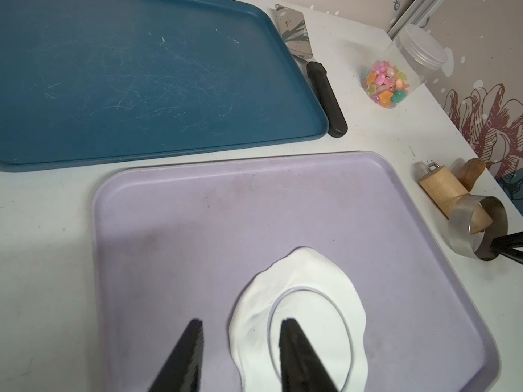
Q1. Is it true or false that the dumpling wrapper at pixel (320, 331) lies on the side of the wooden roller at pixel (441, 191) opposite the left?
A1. false

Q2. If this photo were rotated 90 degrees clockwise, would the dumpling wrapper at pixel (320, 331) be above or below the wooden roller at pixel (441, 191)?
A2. above

